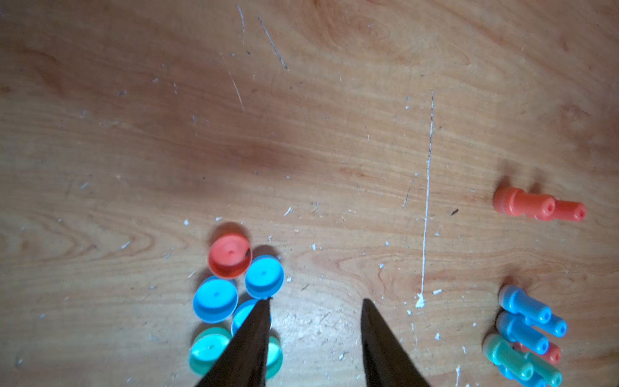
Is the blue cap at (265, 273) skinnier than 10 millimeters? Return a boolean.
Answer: False
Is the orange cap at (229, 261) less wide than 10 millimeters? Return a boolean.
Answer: False
